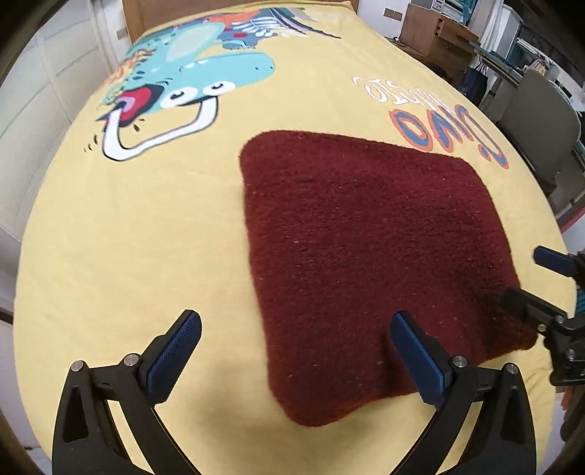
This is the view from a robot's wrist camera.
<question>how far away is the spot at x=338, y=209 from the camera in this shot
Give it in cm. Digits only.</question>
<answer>16.2</answer>
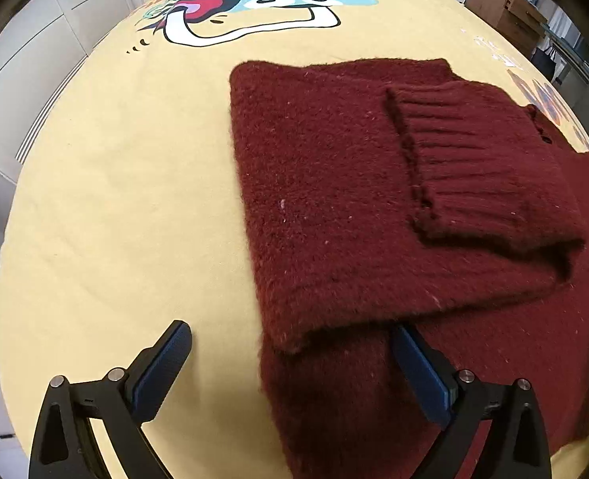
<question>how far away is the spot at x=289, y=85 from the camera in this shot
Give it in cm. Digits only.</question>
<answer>11.5</answer>
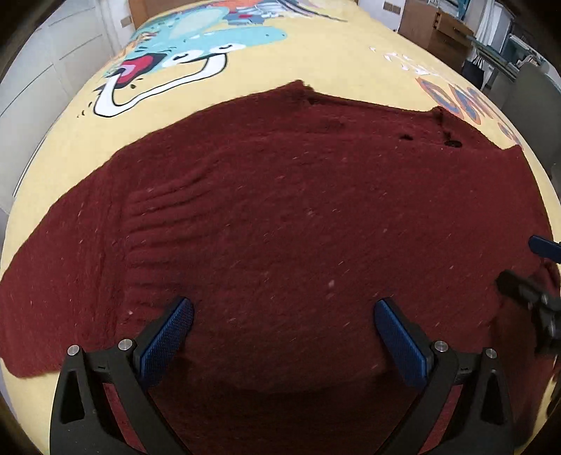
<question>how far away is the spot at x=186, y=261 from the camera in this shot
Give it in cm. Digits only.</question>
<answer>10.7</answer>
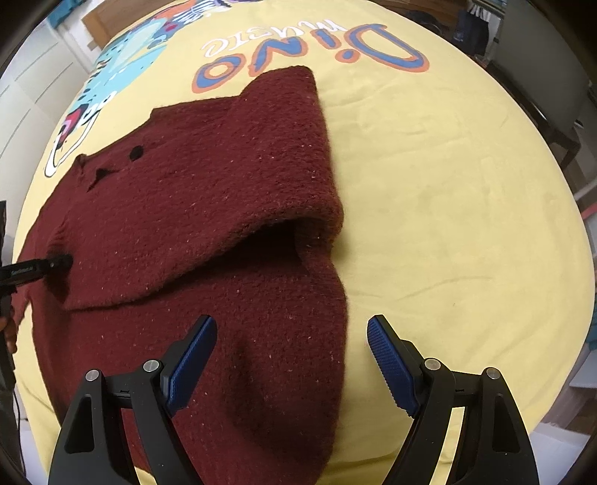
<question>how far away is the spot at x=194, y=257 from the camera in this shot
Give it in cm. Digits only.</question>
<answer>14.4</answer>
